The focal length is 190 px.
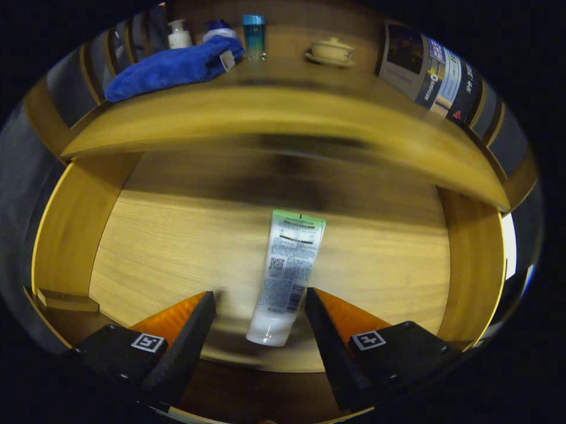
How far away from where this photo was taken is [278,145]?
0.12 m

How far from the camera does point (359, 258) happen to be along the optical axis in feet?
0.58

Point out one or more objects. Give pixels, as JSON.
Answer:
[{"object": "open drawer", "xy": [162, 235]}, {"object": "blue towel", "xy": [171, 68]}, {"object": "lidded cup", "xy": [332, 50]}]

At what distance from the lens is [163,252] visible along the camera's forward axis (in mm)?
171

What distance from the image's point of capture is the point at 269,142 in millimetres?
116

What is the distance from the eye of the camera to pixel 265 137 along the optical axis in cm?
11.5

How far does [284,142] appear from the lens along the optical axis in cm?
11.5

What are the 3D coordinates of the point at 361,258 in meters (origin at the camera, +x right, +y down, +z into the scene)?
(0.079, 0.052, 0.178)

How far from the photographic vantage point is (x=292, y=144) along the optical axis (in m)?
0.12

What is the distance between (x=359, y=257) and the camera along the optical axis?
178 mm
